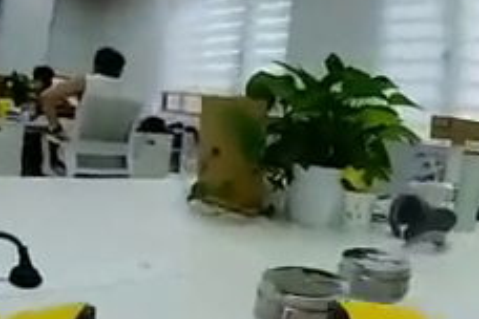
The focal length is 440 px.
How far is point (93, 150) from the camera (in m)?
2.640
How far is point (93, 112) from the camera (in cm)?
257.9
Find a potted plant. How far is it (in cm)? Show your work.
Position in the image: (335, 122)
Edges: (263, 154), (402, 121)
Size in pixels = √((402 − 263)² + (154 − 121)²) = 143 px
True size ≈ 29.5 cm
Distance = focal length × true size / size in pixels = 440 × 29.5 / 143 = 90.8 cm
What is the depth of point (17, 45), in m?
4.681
